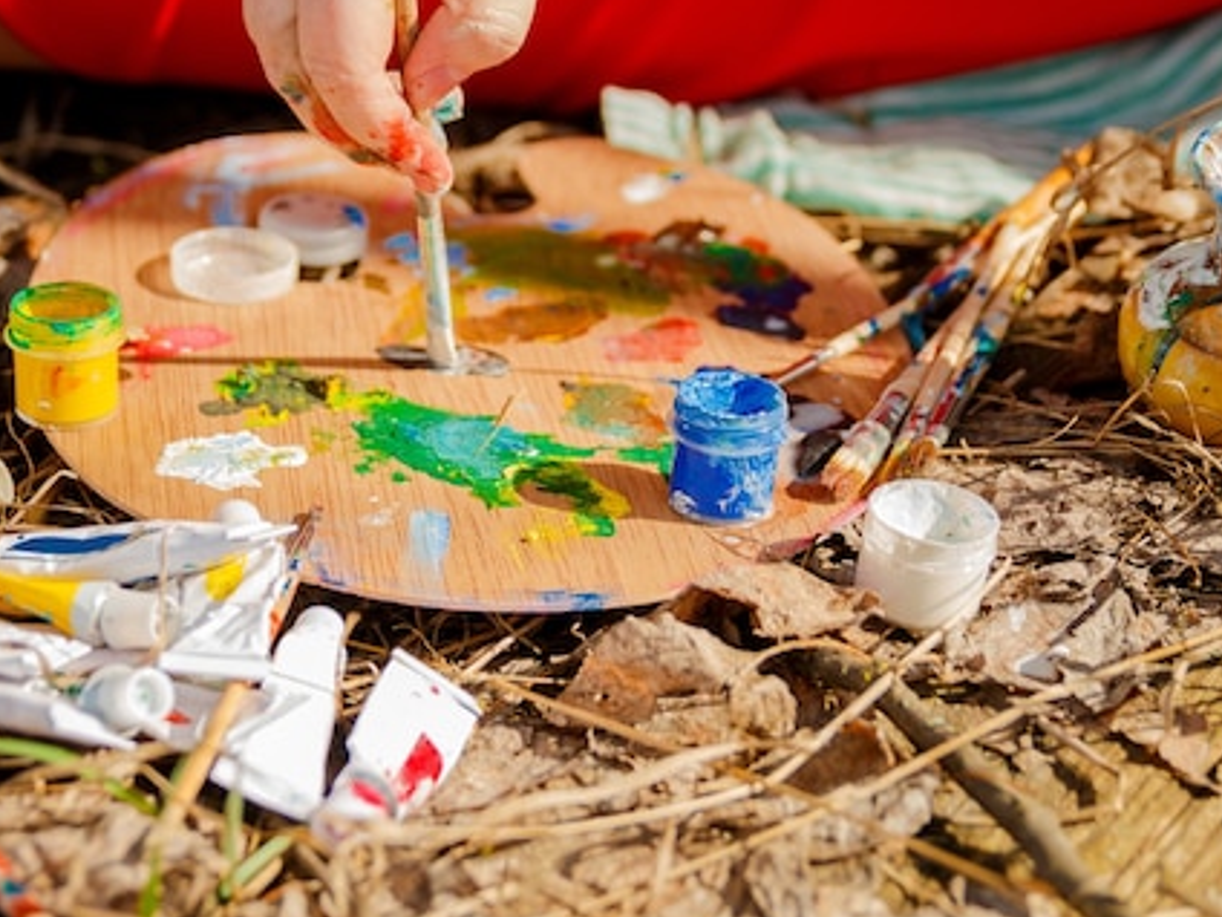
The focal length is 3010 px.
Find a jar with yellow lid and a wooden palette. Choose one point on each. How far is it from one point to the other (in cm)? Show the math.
Jar with yellow lid: at (64, 353), depth ≈ 90.7 cm
Wooden palette: at (468, 436), depth ≈ 92.8 cm
Difference across the image ≈ 12.4 cm
Depth difference = 92.8 - 90.7 = 2.1 cm
Straight-line distance = √(difference across the image² + depth difference²) = √(12.4² + 2.1²) = 12.6 cm
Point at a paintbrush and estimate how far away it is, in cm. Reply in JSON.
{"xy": [407, 36], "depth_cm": 88.0}
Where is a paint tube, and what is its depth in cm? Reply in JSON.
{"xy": [125, 549], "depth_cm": 84.4}
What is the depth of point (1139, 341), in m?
0.941
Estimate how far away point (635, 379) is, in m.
0.963
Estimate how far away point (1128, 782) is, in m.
0.829
